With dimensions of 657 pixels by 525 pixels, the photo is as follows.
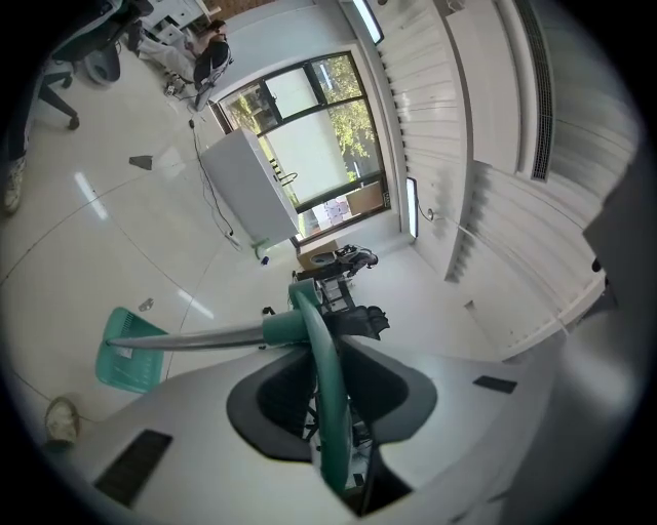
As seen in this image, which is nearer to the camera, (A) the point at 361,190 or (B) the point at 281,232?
(B) the point at 281,232

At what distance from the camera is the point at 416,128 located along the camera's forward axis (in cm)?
345.0

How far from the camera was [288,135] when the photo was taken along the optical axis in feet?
14.109

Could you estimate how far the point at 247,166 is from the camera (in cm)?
251.3

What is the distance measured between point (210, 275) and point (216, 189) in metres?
1.988

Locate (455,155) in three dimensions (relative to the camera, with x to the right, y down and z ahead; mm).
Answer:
(2979, -2612, 2772)

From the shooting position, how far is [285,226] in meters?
3.404

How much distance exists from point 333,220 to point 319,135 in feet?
11.303

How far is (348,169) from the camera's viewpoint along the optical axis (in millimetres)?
5523

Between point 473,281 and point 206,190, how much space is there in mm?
7365

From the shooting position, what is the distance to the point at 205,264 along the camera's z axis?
182.4 centimetres

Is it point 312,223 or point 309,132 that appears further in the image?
point 312,223

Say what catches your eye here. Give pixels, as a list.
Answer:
- green loop handle (308, 326)
- pan (126, 351)

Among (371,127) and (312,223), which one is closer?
(371,127)

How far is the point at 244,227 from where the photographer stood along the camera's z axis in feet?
10.585

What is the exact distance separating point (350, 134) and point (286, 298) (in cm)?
591.5

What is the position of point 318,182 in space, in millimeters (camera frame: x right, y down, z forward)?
(-576, -3088, 5601)

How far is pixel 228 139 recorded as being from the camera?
83.66 inches
